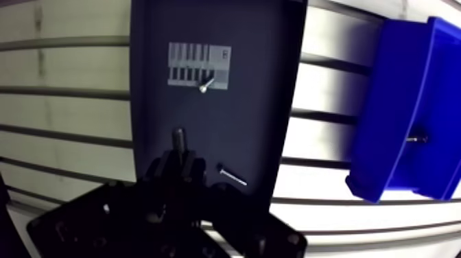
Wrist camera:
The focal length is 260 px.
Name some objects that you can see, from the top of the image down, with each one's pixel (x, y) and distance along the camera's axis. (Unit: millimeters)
black tray: [239, 128], 231 mm
blue plastic bin: [408, 136], 229 mm
silver screw: [293, 239], 94 mm
silver screw: [261, 241], 95 mm
silver screw: [99, 242], 82 mm

